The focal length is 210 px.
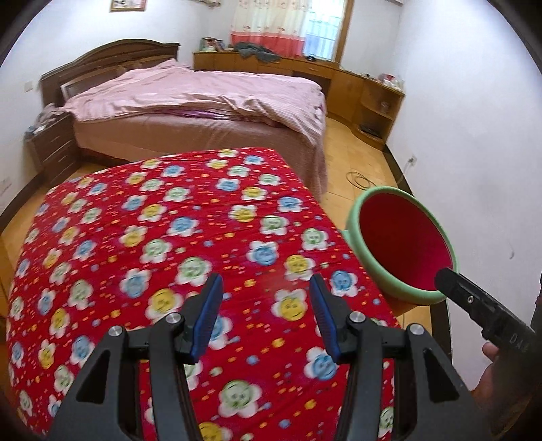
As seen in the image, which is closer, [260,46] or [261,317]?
[261,317]

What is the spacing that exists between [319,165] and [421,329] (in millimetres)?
905

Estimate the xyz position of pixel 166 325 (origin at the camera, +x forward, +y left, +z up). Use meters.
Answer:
(0.068, 0.040, -0.040)

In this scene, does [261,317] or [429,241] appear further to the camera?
[429,241]

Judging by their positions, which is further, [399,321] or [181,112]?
[181,112]

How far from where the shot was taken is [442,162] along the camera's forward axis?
1002 mm

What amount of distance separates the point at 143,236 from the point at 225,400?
220mm

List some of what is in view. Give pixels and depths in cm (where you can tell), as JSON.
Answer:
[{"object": "quilt", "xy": [152, 244], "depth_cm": 23.7}, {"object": "pink cover", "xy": [203, 98], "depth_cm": 87.6}, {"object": "nightstand", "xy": [50, 145]}]

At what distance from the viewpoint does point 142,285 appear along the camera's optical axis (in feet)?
0.647

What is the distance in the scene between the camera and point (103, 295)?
17.6 centimetres

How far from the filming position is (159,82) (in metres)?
1.350

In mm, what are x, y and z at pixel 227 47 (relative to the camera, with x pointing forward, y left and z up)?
(2527, 697, 2991)

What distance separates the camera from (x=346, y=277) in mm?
242

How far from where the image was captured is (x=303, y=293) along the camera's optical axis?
22.2 cm

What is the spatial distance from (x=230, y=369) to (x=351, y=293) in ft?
0.528

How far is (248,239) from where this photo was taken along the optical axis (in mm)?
267

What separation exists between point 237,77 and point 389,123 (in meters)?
1.798

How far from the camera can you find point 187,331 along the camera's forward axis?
0.069 m
